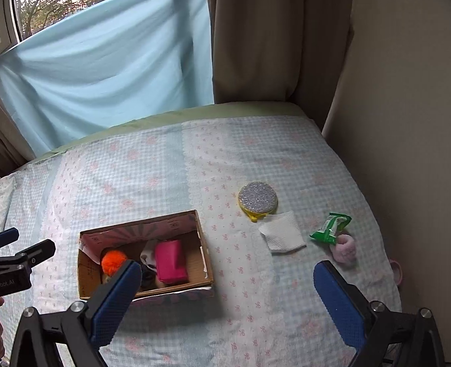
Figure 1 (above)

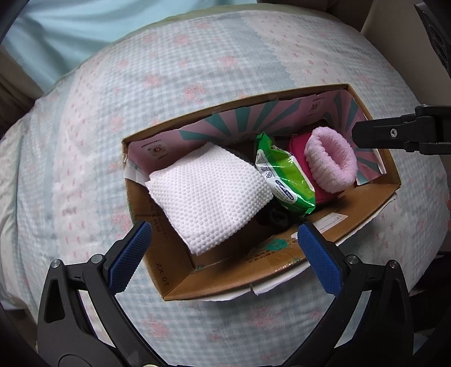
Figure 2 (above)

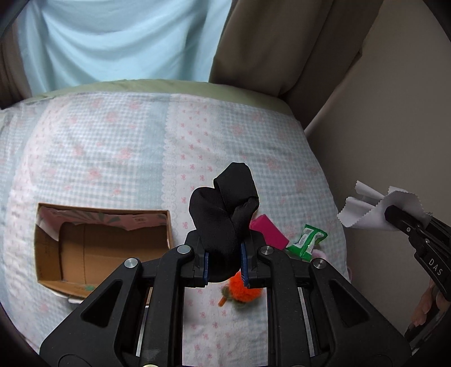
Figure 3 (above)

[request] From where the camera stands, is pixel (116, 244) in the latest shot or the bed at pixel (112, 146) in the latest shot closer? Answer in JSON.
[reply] {"result": "pixel (116, 244) in the latest shot"}
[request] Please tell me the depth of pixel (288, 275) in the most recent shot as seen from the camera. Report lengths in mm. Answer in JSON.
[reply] {"result_mm": 64}
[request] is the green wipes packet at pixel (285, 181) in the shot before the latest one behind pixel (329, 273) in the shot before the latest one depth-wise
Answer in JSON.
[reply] {"result": true}
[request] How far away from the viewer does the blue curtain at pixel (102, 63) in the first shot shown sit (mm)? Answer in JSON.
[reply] {"result_mm": 732}
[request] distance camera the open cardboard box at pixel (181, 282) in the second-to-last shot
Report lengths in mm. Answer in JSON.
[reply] {"result_mm": 161}
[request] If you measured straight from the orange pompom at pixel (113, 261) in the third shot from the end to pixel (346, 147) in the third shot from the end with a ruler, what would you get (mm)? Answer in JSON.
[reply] {"result_mm": 999}
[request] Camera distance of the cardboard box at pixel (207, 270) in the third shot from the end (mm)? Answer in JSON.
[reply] {"result_mm": 376}
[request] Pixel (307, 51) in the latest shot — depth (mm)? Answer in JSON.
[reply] {"result_mm": 509}
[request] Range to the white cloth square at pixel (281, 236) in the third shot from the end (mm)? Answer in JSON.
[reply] {"result_mm": 498}
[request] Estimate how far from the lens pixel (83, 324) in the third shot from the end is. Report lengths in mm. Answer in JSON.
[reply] {"result_mm": 53}
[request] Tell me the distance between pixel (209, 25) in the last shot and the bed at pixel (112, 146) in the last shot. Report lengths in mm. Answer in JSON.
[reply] {"result_mm": 679}
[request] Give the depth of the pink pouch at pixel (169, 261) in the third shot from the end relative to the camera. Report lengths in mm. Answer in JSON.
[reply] {"result_mm": 430}
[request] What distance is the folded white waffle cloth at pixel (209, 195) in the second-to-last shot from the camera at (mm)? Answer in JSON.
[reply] {"result_mm": 166}
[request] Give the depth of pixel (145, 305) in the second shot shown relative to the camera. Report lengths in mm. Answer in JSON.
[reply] {"result_mm": 205}
